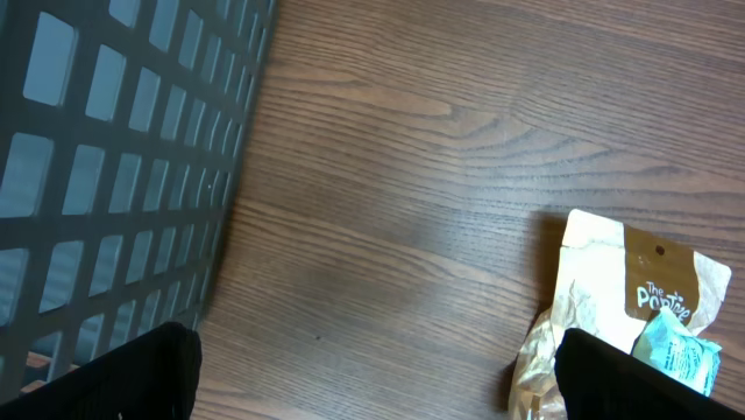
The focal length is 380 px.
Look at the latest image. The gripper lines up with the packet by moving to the right.
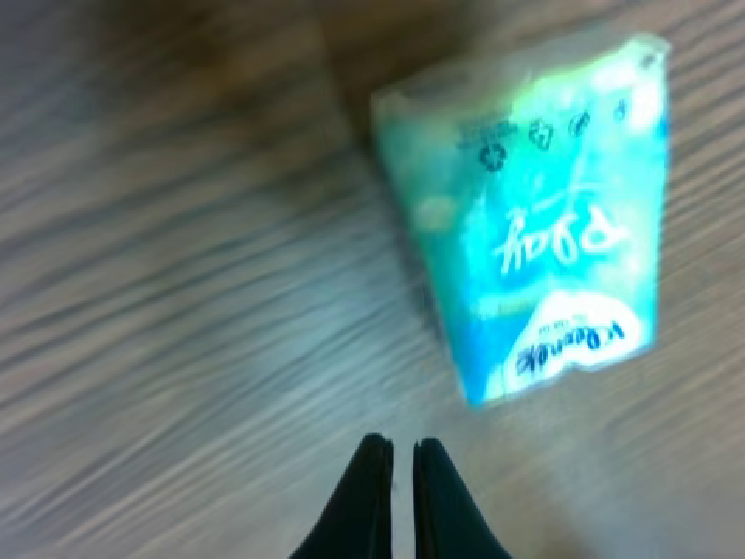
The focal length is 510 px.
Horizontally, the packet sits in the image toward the right.
